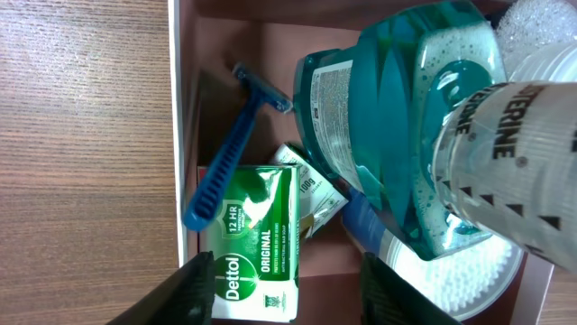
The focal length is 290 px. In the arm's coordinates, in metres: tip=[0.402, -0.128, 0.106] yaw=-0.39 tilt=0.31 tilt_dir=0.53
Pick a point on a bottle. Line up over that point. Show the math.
Bottle: pixel (380, 89)
Where the gripper would land: (264, 203)
Error right in the picture ~ 0.026 m
Error up in the picture ~ 0.056 m
Picture right, in the arm's axes = (cos(yaw), sin(yaw)) = (cos(-0.39), sin(-0.39)) = (0.925, -0.380)
Picture up, in the arm's axes = (-sin(yaw), cos(yaw)) = (0.380, 0.925)
Move = error right * picture right + error up * picture up = 0.026 * (0.925, -0.380) + 0.056 * (0.380, 0.925) = (0.045, 0.042) m
New position = tip + move = (0.402, -0.128) + (0.045, 0.042) = (0.447, -0.086) m
Distance to move = sqrt(0.045**2 + 0.042**2) = 0.062 m
Lined up to begin with (within 0.02 m)? 0.062 >= 0.02, so no
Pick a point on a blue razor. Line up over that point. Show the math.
Blue razor: pixel (265, 94)
Where the gripper would land: (264, 203)
Error right in the picture ~ 0.007 m
Error up in the picture ~ 0.057 m
Picture right, in the arm's axes = (cos(yaw), sin(yaw)) = (cos(-0.39), sin(-0.39)) = (0.925, -0.380)
Picture up, in the arm's axes = (-sin(yaw), cos(yaw)) = (0.380, 0.925)
Move = error right * picture right + error up * picture up = 0.007 * (0.925, -0.380) + 0.057 * (0.380, 0.925) = (0.028, 0.050) m
New position = tip + move = (0.402, -0.128) + (0.028, 0.050) = (0.430, -0.078) m
Distance to move = sqrt(0.028**2 + 0.050**2) = 0.057 m
Lined up to begin with (within 0.02 m)? 0.057 >= 0.02, so no
